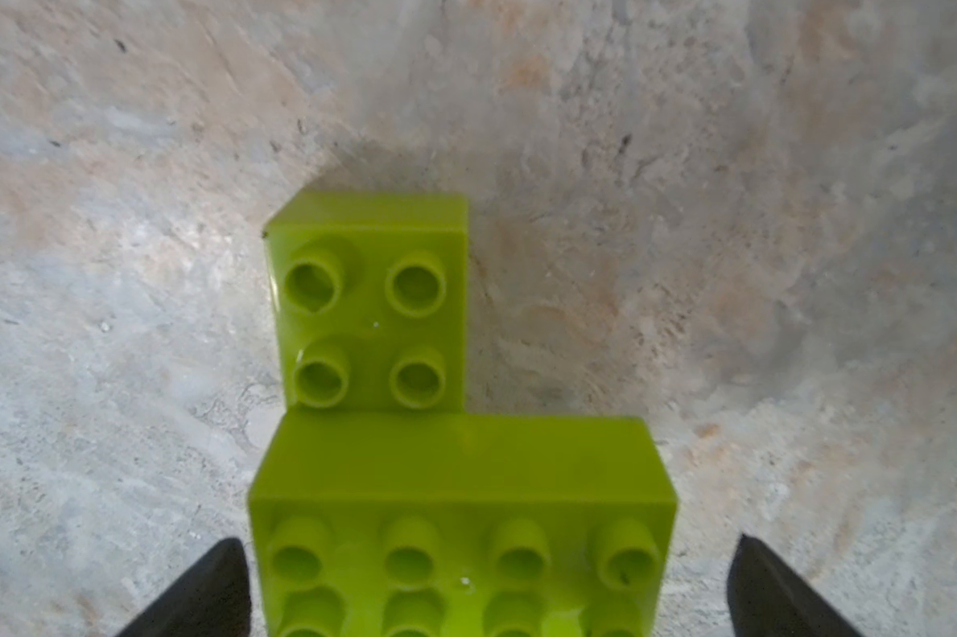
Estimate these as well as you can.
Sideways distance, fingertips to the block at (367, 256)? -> 1.9 centimeters to the left
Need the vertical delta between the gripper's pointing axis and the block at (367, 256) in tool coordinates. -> 4.9 centimeters up
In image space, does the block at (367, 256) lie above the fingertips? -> yes
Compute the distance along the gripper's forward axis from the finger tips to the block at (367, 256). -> 1.2 centimeters
